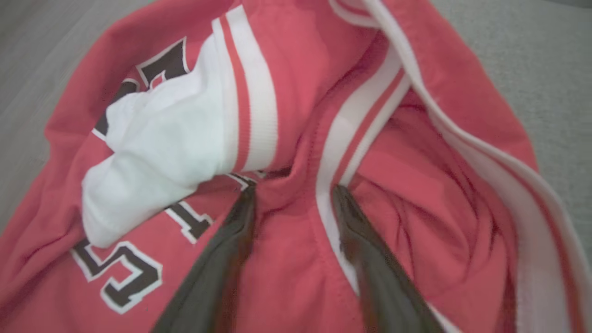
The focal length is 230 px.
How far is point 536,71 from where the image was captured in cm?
11.9

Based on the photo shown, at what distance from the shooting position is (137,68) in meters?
0.152

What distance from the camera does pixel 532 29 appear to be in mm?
137

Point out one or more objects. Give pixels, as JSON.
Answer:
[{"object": "garment", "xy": [286, 69]}]

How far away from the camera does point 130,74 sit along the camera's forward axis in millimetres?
152
